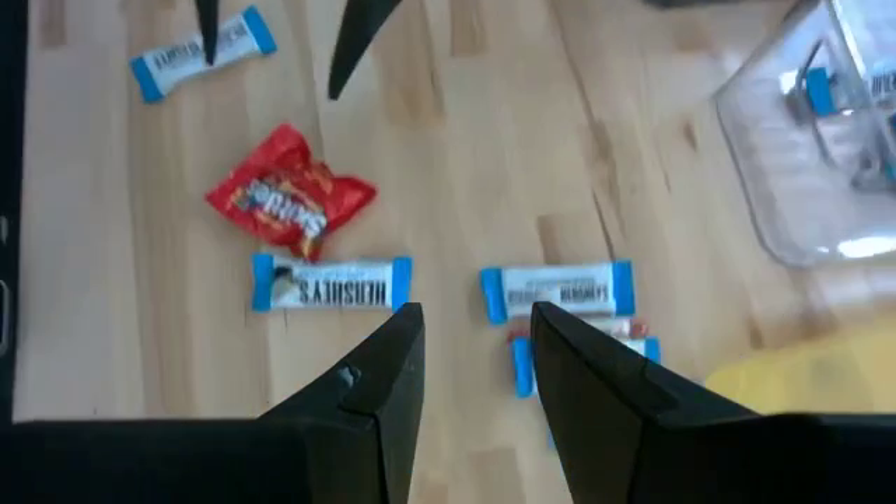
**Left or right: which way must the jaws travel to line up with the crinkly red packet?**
Hmm, left.

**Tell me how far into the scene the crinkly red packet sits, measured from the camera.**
Approximately 10.9 in.

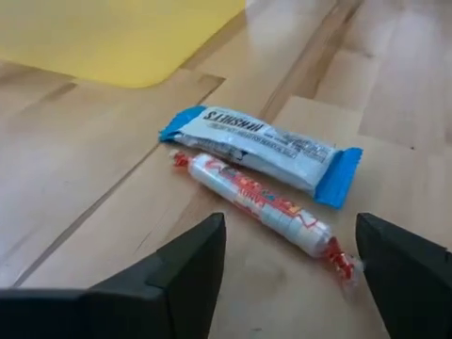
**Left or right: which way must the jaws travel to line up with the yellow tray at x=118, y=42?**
Hmm, left.

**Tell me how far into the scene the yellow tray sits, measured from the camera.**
Approximately 8.8 in.

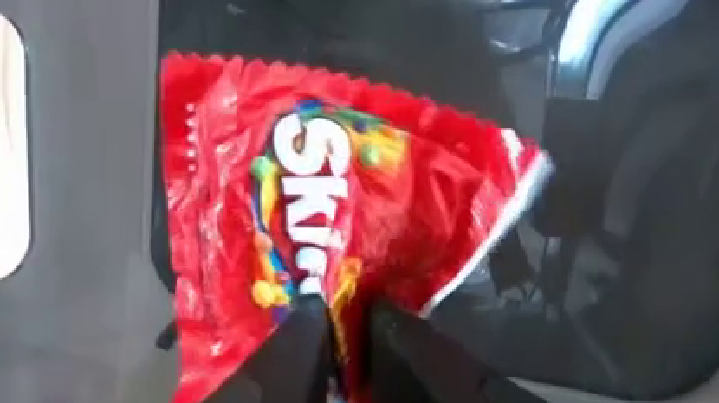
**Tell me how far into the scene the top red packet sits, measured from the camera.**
Approximately 3.8 in.

